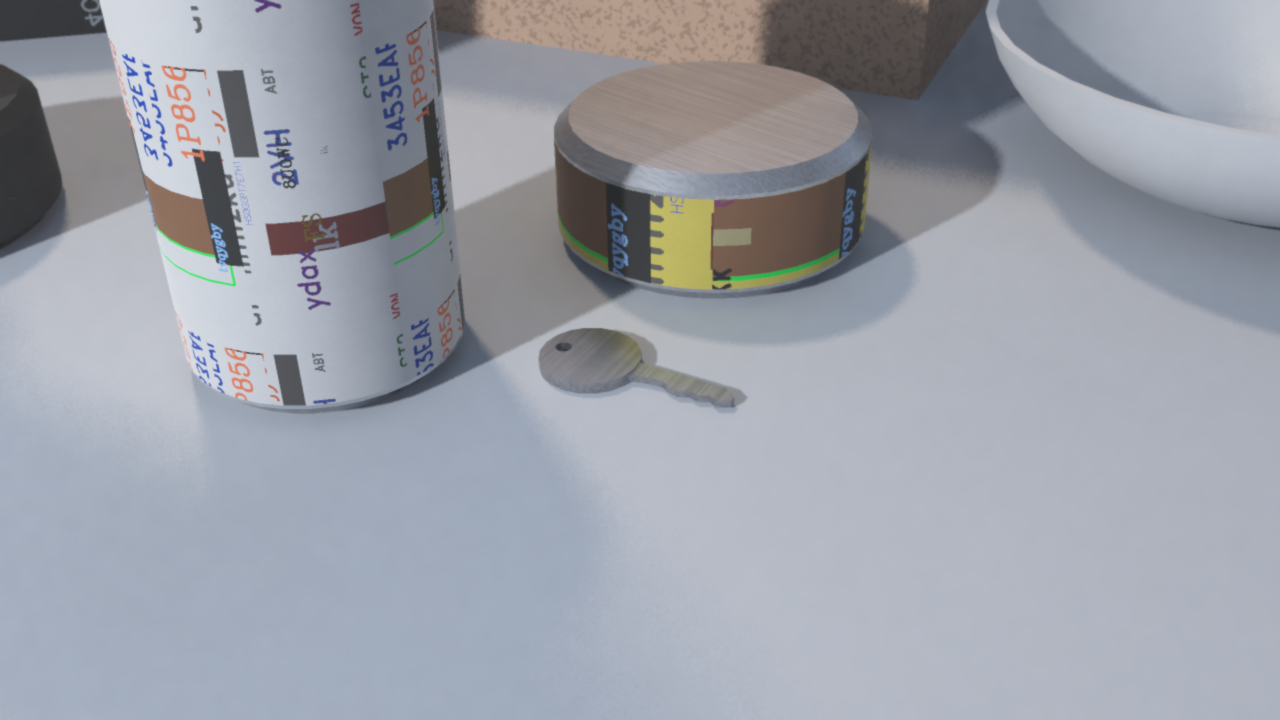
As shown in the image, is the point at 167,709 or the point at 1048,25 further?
the point at 1048,25

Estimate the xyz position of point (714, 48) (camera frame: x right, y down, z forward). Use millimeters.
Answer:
(27, -112, 463)

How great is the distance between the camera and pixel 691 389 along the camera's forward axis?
0.293 meters

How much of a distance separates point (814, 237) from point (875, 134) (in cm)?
10.6

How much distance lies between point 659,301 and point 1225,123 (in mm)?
208

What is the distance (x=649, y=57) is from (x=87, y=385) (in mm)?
248

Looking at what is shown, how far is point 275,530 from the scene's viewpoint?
0.257m

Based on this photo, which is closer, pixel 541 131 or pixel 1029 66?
pixel 1029 66

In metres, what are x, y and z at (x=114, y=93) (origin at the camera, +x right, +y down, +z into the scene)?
(-0.185, -0.094, 0.455)

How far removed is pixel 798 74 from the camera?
14.43 inches

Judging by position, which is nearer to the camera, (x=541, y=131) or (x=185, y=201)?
(x=185, y=201)

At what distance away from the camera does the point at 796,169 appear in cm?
31.6

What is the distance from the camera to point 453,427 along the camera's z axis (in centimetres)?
28.6

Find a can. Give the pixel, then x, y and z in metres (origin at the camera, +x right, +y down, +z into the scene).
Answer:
(712,178), at (0.018, -0.044, 0.312)

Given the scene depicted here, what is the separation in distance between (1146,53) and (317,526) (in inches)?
12.71

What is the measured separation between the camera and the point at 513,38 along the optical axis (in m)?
0.495

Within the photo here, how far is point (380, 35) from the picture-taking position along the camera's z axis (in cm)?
25.2

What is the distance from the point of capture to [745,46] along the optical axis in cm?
45.7
